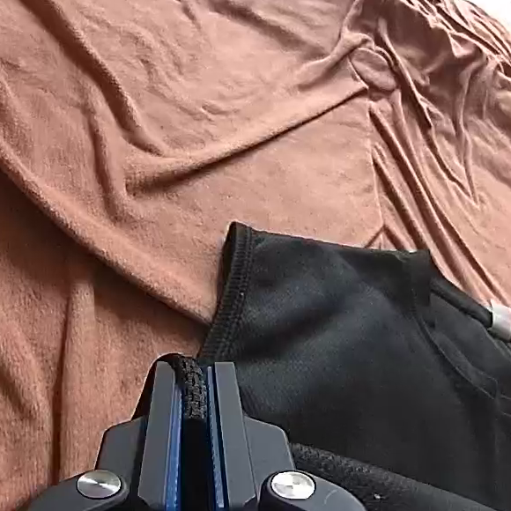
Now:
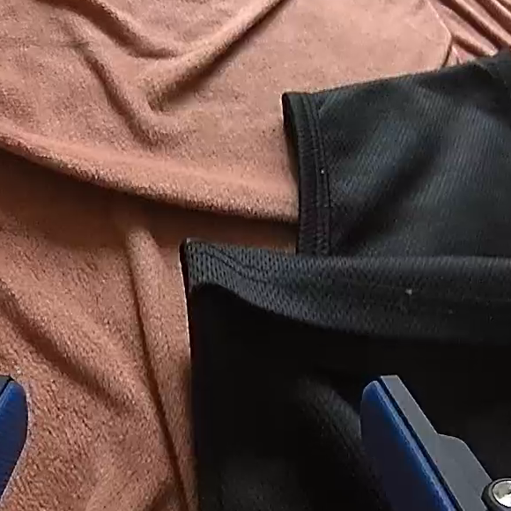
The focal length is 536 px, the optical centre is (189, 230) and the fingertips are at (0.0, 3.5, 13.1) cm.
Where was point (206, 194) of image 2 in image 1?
[147, 276]
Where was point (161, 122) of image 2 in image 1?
[130, 205]
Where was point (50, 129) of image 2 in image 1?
[41, 170]
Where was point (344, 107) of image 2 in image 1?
[275, 250]
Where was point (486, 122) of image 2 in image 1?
[384, 304]
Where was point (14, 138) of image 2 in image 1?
[13, 164]
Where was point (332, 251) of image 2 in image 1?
[228, 356]
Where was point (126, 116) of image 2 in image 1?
[104, 188]
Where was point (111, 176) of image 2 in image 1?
[80, 231]
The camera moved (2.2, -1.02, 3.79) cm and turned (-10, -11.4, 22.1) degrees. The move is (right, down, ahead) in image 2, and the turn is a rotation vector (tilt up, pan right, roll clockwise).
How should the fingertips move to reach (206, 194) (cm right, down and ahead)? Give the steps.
Match in image 1: (147, 276)
Lens distortion: small
Without the rotation = (147, 276) rotated by (10, 11.4, -22.1) degrees = (254, 176)
Parallax in x = 254 - 206 = 48 px
Pixels from centre = 254 - 189 = 65 px
Depth = (focal length · move right - pixels from centre · move ahead) / parallax = (536 · 2.2 - 65 · 3.79) / 48 = (1179.2 - 246.35) / 48 = 932.85 / 48 = 19.4 cm
Right of the camera = (x - centre x) · depth / focal length = (206 - 189) · 19.4 / 536 = 0.6 cm
Down from the camera = (y - centre y) · depth / focal length = (194 - 230) · 19.4 / 536 = -1.3 cm
From the fingertips = (right, down, depth) - fingertips = (0.6, -1.3, 19.4) - (0.0, 3.5, 13.1) = (0.6, -4.8, 6.3) cm
Is that point where the fingertips would close? no
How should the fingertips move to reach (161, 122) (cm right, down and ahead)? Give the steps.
Match in image 1: (130, 205)
Lens distortion: small
Without the rotation = (130, 205) rotated by (10, 11.4, -22.1) degrees = (211, 116)
Parallax in x = 211 - 161 = 50 px
Pixels from centre = 211 - 189 = 22 px
Depth = (focal length · move right - pixels from centre · move ahead) / parallax = (536 · 2.2 - 22 · 3.79) / 50 = (1179.2 - 83.38) / 50 = 1095.82 / 50 = 21.9 cm
Right of the camera = (x - centre x) · depth / focal length = (161 - 189) · 21.9 / 536 = -1.1 cm
Down from the camera = (y - centre y) · depth / focal length = (122 - 230) · 21.9 / 536 = -4.4 cm
From the fingertips = (right, down, depth) - fingertips = (-1.1, -4.4, 21.9) - (0.0, 3.5, 13.1) = (-1.1, -7.9, 8.8) cm
Is that point where the fingertips would close? no
